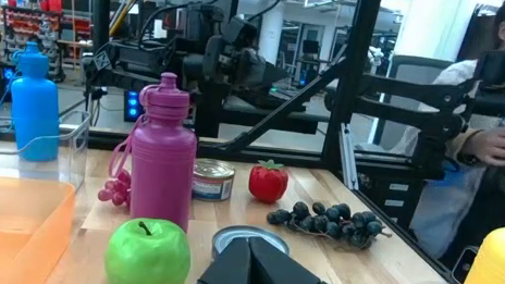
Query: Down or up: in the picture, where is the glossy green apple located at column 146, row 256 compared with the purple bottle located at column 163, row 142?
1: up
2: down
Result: 2
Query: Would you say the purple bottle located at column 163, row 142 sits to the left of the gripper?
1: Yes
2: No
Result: 1
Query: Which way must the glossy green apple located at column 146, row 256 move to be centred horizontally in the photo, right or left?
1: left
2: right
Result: 2
